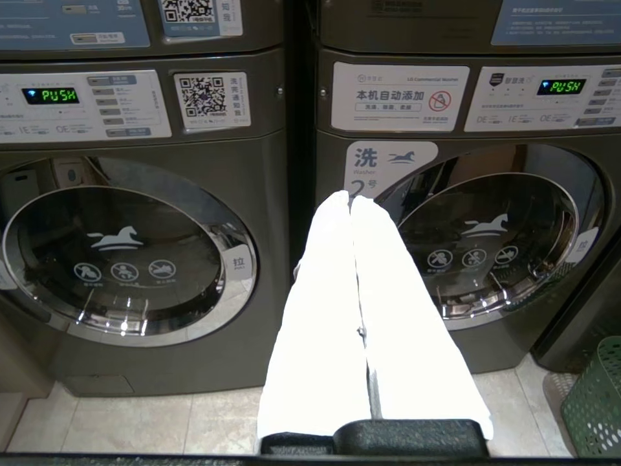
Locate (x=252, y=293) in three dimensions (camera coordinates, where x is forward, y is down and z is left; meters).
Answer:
(0.953, 0.136, 0.129)

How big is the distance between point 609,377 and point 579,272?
0.28 metres

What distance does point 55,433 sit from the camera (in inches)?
46.80

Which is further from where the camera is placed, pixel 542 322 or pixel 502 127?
pixel 542 322

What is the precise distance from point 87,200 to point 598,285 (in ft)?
3.79

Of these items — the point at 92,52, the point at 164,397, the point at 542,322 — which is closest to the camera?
the point at 92,52

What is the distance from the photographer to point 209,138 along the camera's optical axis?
0.66 metres

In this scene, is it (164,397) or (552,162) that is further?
(164,397)

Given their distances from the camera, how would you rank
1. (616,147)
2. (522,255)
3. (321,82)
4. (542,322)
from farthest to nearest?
(542,322)
(522,255)
(616,147)
(321,82)

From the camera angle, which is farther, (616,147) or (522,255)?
(522,255)

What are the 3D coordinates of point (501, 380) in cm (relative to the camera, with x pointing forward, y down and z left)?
(131.4, 46.1, -59.7)

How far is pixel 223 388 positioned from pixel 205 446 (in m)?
0.16

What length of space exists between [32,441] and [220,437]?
1.745 feet

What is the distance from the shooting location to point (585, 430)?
3.635 feet

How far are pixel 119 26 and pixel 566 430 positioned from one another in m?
1.45

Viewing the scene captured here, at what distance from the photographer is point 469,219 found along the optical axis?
837mm

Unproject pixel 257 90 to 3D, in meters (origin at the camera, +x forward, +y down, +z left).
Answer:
(0.619, -0.207, 0.076)

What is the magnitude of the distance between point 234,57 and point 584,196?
69.7cm

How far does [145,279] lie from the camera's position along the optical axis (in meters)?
0.89

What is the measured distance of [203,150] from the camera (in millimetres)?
671

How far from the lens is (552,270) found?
961 millimetres

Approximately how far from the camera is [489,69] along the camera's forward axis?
0.60m

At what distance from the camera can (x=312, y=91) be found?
2.183ft
